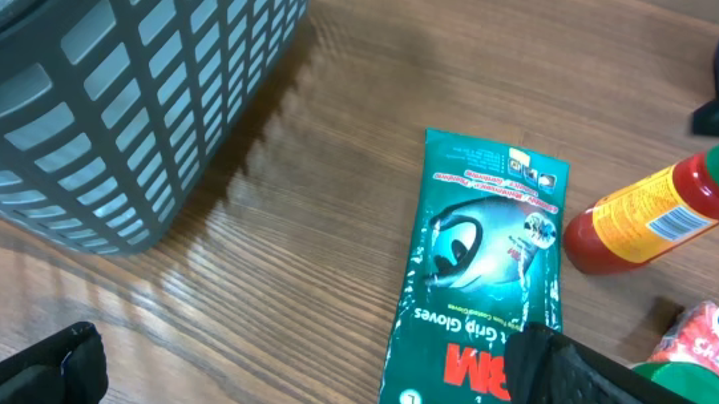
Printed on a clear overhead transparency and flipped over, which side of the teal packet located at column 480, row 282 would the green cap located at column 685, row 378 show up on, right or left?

left

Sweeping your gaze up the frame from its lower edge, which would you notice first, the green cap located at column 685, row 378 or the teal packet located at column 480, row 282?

the green cap

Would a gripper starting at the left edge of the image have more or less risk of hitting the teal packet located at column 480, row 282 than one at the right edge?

less

